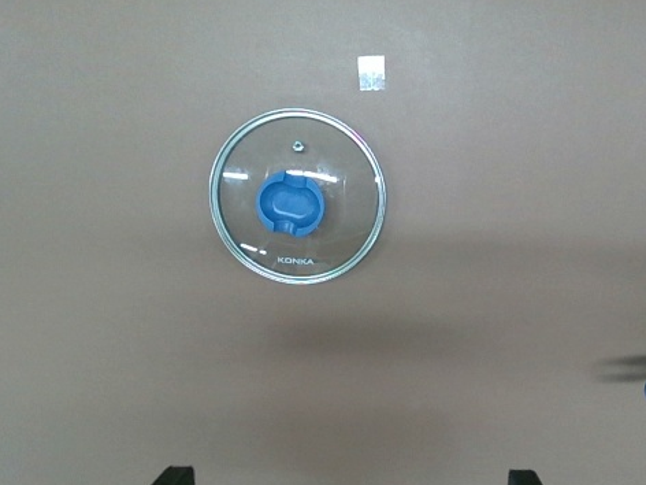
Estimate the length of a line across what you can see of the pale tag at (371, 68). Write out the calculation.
True span ≈ 3.2 cm
Edge pixels: (371, 55), (371, 91)
Span in the image = 91 - 55 = 36 px
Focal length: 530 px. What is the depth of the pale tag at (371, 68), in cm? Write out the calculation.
Depth = focal length · true span / span in the image = 530 · 3.2 / 36 = 47.1 cm
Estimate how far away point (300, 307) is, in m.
0.55
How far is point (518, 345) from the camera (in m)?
0.57
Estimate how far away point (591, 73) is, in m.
0.50
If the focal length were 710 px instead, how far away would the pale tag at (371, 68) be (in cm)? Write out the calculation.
Depth = focal length · true span / span in the image = 710 · 3.2 / 36 = 63.1 cm
